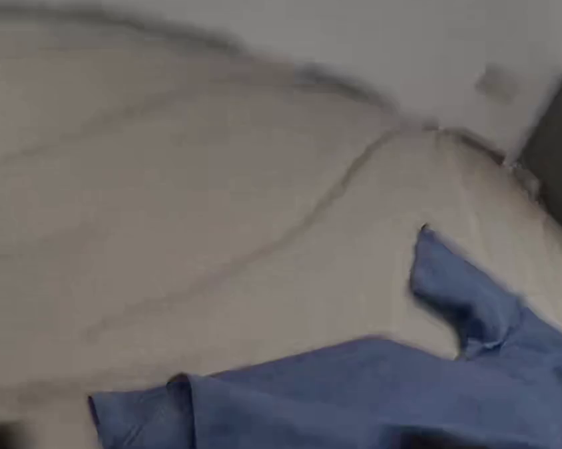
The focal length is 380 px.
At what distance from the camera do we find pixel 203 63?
775mm

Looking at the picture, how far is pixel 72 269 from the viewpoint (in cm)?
25.7

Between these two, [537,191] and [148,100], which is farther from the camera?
[537,191]

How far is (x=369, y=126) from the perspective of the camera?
0.83m

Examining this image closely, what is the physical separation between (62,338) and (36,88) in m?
0.43

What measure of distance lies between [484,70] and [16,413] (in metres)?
1.45

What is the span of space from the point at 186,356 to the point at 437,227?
0.45 metres

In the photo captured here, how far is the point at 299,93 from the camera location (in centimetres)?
83.2

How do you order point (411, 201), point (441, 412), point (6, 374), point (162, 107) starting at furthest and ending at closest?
point (411, 201) → point (162, 107) → point (441, 412) → point (6, 374)

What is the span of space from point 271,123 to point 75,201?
382mm

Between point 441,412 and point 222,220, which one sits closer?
point 441,412

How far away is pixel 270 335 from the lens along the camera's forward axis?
0.29 metres

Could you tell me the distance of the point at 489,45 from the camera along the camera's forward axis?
108.4 centimetres

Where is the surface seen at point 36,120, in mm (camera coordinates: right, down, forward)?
(-296, -138, 393)

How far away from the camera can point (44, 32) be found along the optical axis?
0.67 meters

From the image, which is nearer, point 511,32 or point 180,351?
point 180,351

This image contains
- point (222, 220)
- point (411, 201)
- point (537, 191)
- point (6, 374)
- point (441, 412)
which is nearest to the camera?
point (6, 374)

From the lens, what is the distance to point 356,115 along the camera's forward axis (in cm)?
85.9

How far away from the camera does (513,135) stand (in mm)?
1293

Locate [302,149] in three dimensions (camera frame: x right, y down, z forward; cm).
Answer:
(3.5, -11.4, 57.8)

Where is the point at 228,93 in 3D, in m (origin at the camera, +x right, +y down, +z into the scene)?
(-0.090, -0.242, 0.666)

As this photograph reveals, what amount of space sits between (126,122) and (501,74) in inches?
49.84

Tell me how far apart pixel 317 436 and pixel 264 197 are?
0.27 m
